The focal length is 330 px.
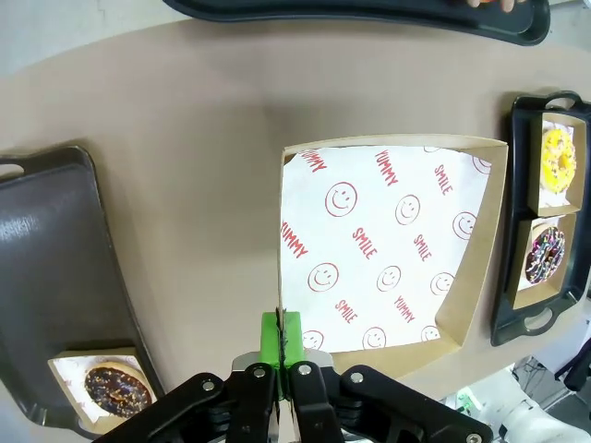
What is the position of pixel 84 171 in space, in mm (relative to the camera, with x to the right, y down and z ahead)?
(-214, -60, 301)

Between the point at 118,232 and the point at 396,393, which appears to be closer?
the point at 396,393

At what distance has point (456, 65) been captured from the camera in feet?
1.13

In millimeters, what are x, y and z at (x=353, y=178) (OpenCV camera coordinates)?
(31, -24, 160)

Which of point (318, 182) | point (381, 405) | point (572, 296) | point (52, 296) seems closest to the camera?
point (381, 405)

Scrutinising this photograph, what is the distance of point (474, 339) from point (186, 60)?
1.864 ft

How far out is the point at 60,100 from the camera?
277mm

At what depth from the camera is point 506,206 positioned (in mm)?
395

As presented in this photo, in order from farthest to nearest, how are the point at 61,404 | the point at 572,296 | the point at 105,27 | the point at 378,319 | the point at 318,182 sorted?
1. the point at 572,296
2. the point at 61,404
3. the point at 105,27
4. the point at 378,319
5. the point at 318,182

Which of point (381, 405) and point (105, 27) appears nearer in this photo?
point (381, 405)

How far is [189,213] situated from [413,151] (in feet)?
0.80

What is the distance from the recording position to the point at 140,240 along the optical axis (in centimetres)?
33.7

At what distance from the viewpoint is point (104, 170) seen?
1.015 ft

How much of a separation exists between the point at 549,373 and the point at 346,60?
110.01 inches

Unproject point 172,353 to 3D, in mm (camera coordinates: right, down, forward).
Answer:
(-147, 156, 382)

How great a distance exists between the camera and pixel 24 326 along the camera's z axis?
33.2 cm

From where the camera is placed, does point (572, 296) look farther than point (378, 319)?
Yes

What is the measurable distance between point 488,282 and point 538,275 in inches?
3.47

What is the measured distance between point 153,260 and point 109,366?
0.15 m

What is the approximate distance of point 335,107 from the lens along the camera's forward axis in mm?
336

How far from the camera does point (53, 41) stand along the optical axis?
25.5 cm

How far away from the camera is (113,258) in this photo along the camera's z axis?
0.33 m

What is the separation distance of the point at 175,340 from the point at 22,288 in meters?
0.21
